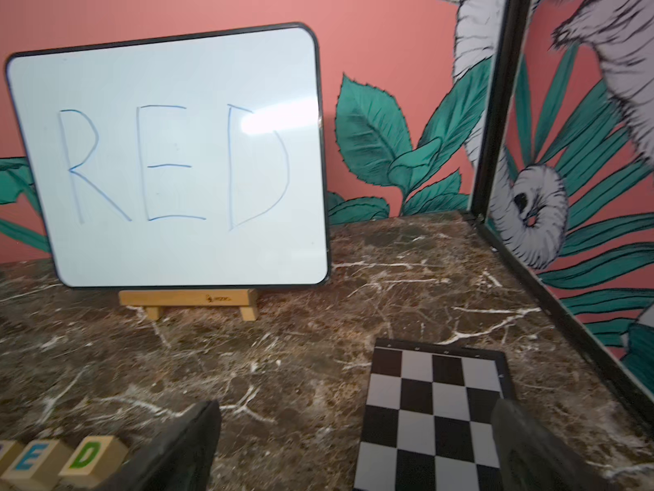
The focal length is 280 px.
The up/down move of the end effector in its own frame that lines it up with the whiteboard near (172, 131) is 2.3 inches up.
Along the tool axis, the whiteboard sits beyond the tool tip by 12.4 inches.
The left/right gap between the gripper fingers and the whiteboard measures 9.2 inches left.
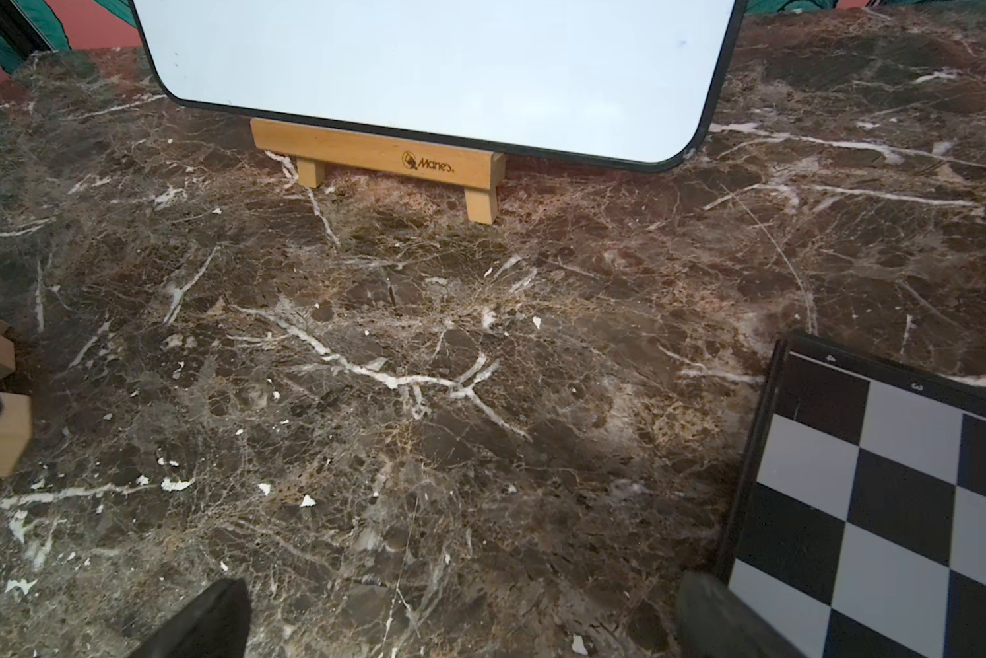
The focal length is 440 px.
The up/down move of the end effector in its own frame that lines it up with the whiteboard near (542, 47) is 4.6 inches up.
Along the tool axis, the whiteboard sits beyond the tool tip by 9.0 inches.
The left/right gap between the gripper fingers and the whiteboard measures 1.8 inches right.
